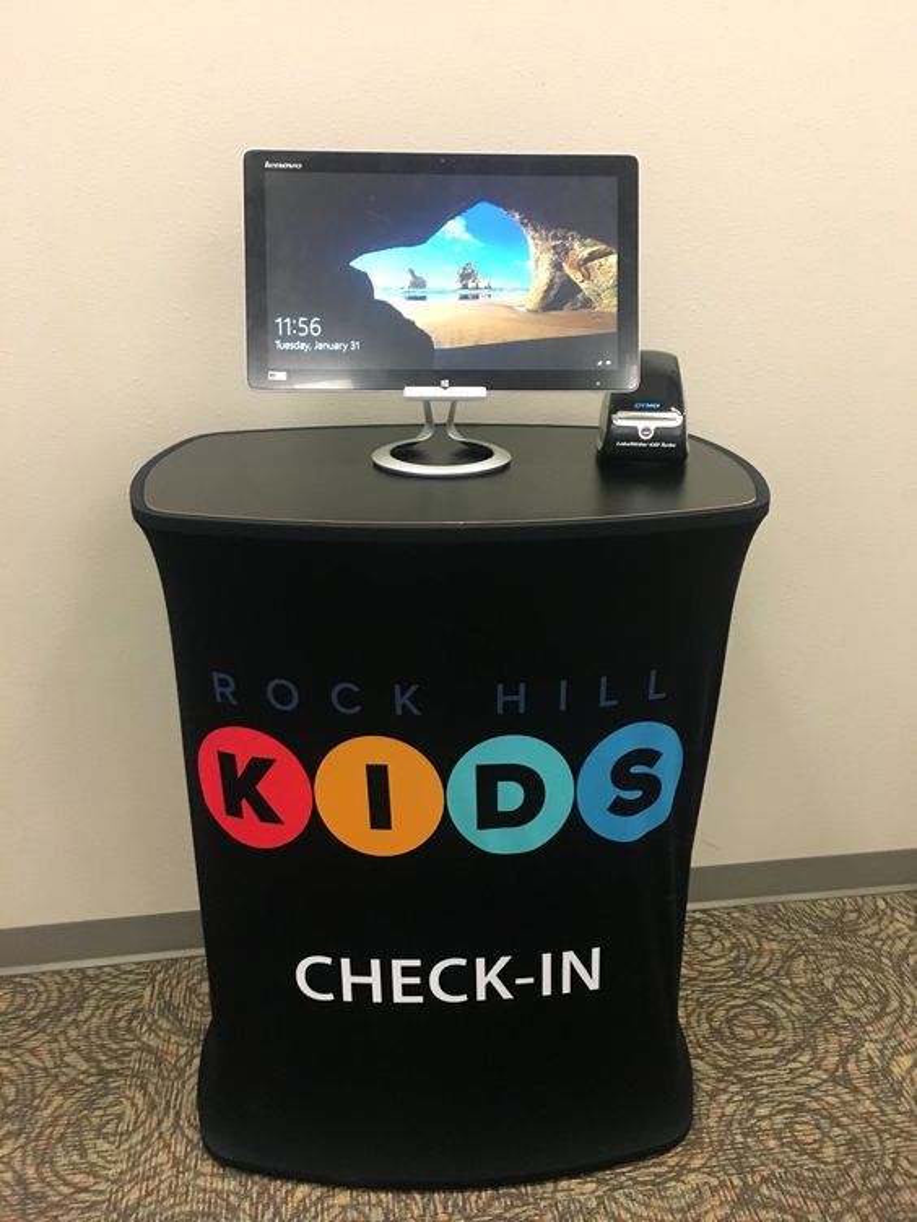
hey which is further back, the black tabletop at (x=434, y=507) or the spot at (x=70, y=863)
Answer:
The spot at (x=70, y=863).
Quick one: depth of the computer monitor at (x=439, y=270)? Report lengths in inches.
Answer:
89.1 inches.
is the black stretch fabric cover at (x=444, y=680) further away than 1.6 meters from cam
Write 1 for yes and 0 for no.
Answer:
1
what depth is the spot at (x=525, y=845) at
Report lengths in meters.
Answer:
2.292 meters.
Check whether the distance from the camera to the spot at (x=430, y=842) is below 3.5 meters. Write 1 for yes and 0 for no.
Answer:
1
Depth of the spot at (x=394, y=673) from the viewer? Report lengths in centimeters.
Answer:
219.5 centimeters.
